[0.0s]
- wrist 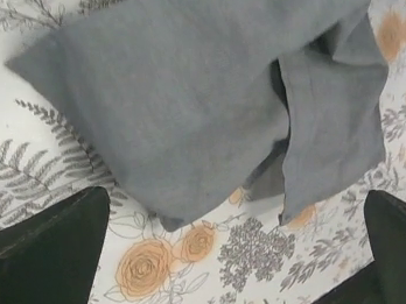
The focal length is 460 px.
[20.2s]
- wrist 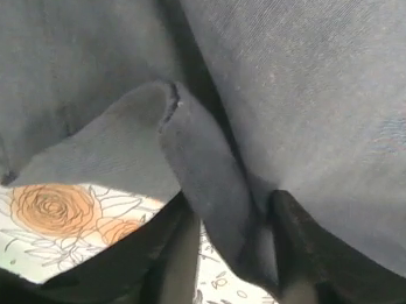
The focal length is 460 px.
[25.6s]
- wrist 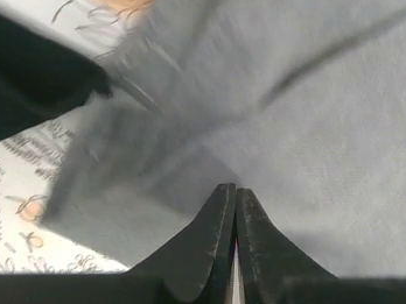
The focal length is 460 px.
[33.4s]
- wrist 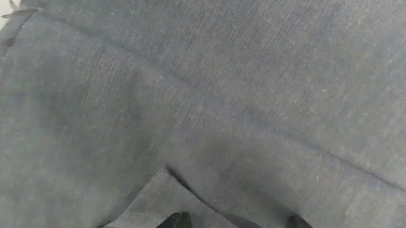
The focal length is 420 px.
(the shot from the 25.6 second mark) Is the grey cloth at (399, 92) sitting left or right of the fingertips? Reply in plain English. Pretty sure it's right.
